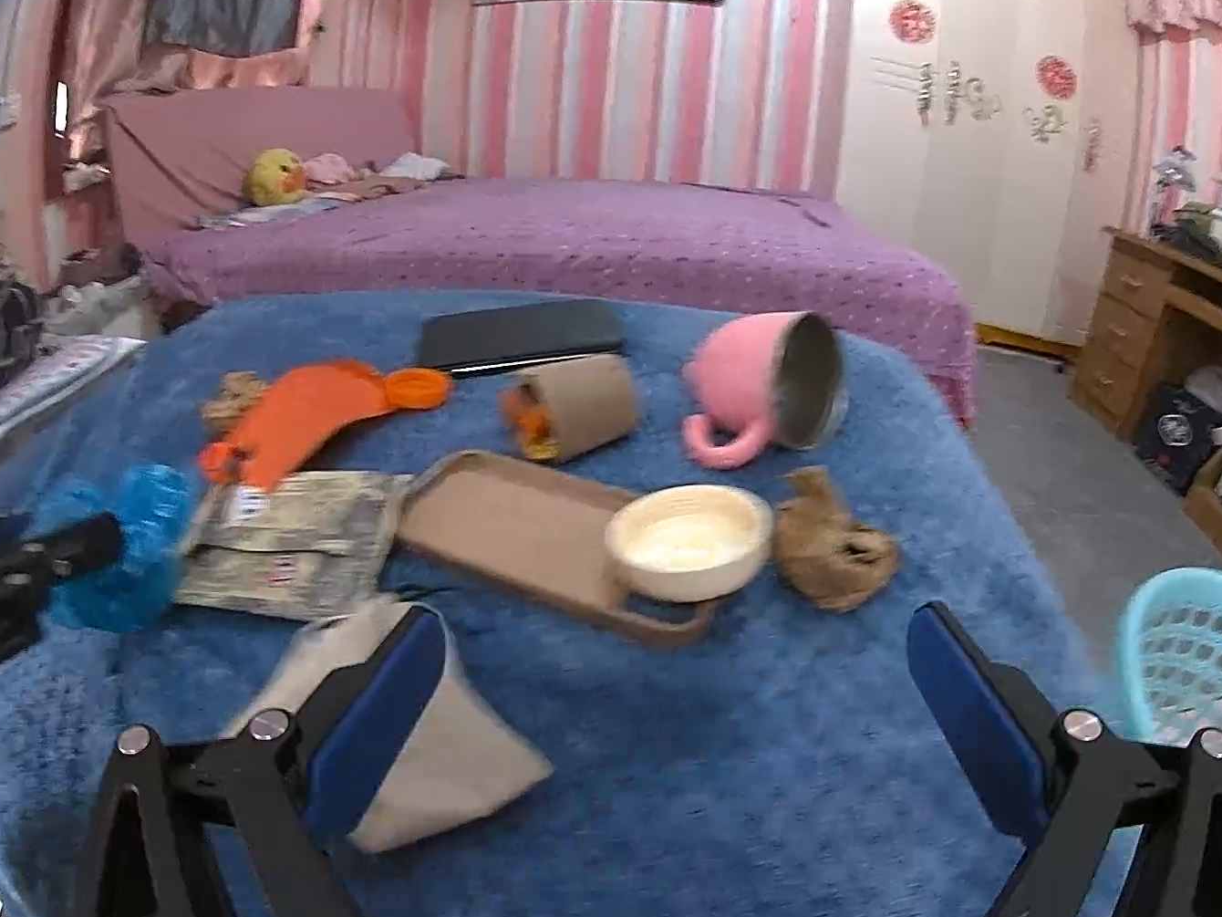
1. In a horizontally flipped copy of this photo, is the tipped pink mug to the right or left of the dark tablet?
left
2. Scanning the photo from left to right, which object comes up first: the tipped pink mug or the dark tablet?
the dark tablet
